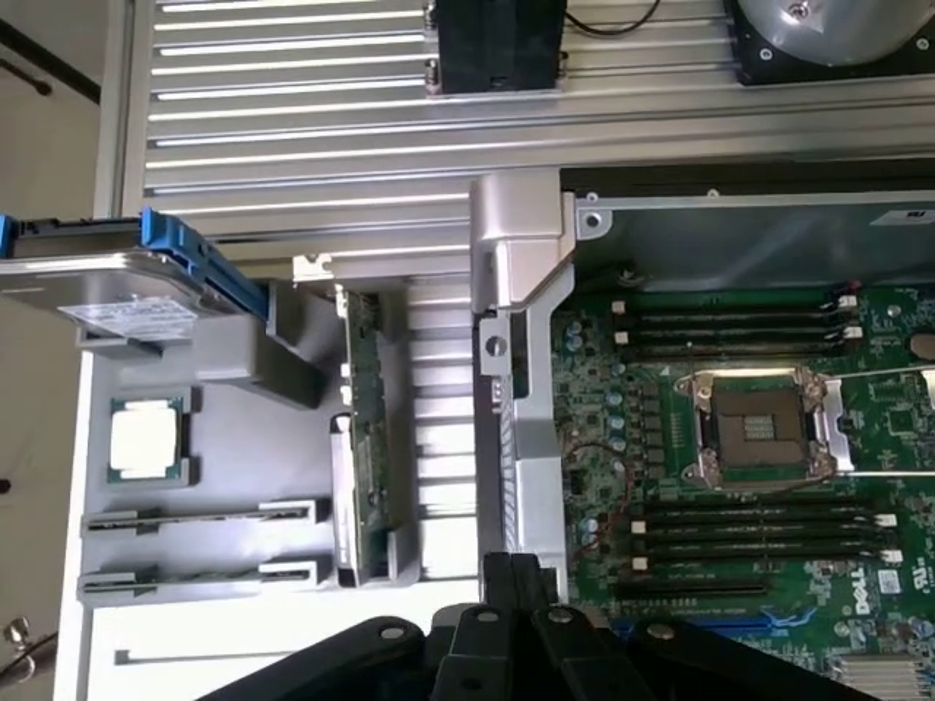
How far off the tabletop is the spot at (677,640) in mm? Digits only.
288
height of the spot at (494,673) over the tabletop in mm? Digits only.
300
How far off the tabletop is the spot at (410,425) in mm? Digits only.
0
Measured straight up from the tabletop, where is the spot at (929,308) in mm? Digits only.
18
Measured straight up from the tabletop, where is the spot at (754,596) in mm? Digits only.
18
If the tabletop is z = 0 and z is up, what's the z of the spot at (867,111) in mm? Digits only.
0
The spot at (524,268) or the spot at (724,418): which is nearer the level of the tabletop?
spot at (724,418)
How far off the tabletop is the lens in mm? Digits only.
389
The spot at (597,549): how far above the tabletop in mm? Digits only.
18
